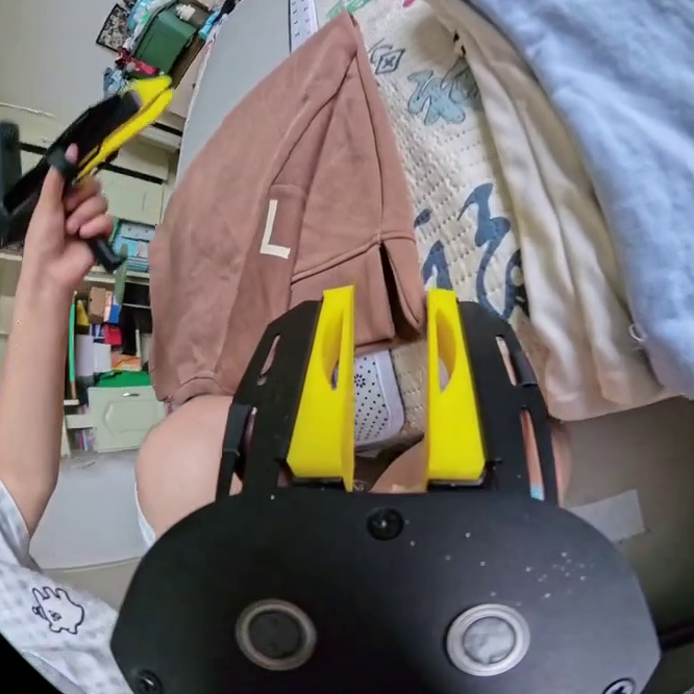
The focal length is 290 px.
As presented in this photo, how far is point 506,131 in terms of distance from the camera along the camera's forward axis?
0.127m

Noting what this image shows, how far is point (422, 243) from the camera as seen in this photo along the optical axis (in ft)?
0.615

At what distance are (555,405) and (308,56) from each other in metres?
0.408

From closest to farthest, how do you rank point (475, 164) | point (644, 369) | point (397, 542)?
point (397, 542) → point (644, 369) → point (475, 164)

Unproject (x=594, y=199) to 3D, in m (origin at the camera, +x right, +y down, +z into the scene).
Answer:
(0.115, -0.066, 0.093)

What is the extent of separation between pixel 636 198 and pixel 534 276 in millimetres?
65

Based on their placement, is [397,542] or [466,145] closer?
[397,542]

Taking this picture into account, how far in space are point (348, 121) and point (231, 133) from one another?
19.8cm

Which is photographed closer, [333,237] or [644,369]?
[644,369]

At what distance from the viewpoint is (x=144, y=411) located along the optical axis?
1775mm

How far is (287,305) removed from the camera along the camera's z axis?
237 millimetres

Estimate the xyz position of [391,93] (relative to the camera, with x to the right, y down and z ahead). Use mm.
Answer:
(32, -220, 192)

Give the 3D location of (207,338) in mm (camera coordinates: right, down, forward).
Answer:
(-172, -7, 344)

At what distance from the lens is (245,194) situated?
0.872ft

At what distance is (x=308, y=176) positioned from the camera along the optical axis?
0.231 m

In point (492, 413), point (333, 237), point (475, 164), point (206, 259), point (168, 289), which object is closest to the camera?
point (492, 413)

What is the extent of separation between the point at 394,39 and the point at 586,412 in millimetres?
363

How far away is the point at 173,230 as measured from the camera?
418 mm

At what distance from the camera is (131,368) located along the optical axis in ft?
6.464

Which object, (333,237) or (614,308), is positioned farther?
(333,237)

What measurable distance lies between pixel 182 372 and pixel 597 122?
0.530 meters

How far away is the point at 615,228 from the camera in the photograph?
8.4cm

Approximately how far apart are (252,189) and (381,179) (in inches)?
5.52
